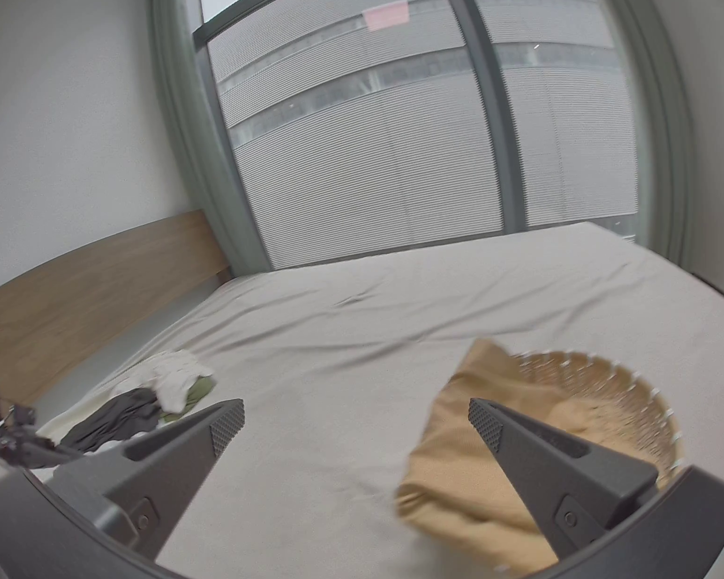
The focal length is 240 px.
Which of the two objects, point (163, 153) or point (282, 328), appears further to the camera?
point (163, 153)

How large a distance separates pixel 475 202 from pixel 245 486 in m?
1.290

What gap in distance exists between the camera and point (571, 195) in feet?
2.779

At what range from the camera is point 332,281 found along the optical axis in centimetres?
94.4

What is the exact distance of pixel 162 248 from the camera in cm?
97.3

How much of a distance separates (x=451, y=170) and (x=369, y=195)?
0.415m

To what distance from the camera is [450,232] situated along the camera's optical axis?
1.152 metres

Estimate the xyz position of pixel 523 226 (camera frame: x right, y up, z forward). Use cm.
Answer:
(72.8, 27.9, 95.6)

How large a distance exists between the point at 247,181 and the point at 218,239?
15.31 inches

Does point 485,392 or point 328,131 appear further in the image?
point 328,131

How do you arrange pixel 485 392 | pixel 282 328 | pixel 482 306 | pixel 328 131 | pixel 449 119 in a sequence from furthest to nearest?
pixel 328 131 > pixel 449 119 > pixel 282 328 > pixel 482 306 > pixel 485 392

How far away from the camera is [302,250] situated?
53.47 inches

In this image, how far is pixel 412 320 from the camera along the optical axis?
22.35 inches

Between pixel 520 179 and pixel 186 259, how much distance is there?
165.7cm

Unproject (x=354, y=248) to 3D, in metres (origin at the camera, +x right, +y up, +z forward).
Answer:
(-0.041, 0.221, 1.286)

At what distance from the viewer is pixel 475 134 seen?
0.944m

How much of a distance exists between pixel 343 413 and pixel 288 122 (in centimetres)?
133.2

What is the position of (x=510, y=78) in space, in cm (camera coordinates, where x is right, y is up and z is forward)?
(63.3, 87.6, 70.7)

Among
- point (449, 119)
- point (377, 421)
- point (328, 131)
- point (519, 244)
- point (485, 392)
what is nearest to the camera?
point (485, 392)

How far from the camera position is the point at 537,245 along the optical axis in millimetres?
758

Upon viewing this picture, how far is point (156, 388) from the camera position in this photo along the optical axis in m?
0.459

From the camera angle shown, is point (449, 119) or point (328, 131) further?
point (328, 131)

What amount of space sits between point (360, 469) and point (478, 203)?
46.21 inches
